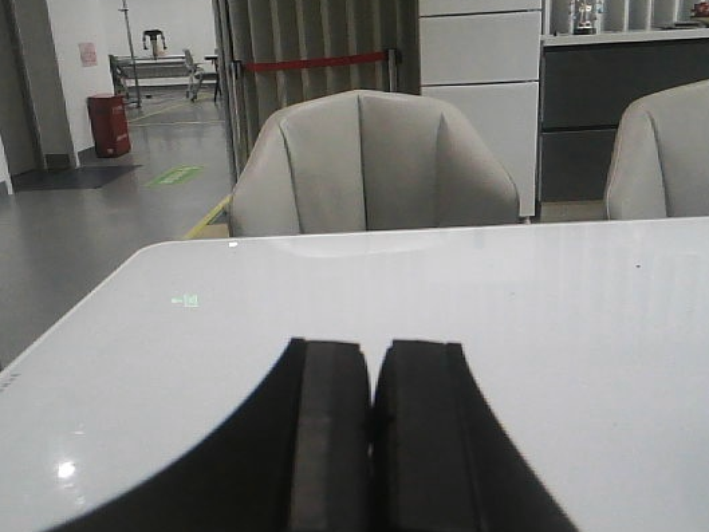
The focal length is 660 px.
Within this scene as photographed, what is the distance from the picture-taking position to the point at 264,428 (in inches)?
3.63

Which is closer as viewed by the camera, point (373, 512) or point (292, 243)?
point (373, 512)

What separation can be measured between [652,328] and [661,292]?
0.093 metres

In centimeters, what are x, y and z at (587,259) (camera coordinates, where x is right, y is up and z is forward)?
(27.6, 0.8, 77.1)

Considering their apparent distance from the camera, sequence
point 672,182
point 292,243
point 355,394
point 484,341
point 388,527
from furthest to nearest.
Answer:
point 672,182 → point 292,243 → point 484,341 → point 355,394 → point 388,527

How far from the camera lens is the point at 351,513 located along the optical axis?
7.8 centimetres

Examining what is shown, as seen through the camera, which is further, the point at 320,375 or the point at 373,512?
the point at 320,375

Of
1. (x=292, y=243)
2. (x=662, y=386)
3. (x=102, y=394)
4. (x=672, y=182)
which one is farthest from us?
(x=672, y=182)

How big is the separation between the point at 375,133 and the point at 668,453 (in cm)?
88.0

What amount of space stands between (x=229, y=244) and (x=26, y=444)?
0.455 meters

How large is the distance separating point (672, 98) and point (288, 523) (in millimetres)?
1183

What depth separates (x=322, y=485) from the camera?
82mm

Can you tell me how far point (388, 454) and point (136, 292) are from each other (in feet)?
2.347

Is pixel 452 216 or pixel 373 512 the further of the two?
pixel 452 216

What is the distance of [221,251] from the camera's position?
882 mm

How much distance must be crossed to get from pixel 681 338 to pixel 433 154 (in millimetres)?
674

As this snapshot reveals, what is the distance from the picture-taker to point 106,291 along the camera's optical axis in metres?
0.768

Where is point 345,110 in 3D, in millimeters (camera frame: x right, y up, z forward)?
(-17, 289, 1211)

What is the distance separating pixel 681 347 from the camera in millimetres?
554

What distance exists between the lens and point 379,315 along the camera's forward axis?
65.2 centimetres

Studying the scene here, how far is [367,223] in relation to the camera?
122.5cm

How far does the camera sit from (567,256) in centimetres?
78.0

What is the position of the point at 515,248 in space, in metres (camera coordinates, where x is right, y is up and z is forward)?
(0.203, 0.022, 0.824)
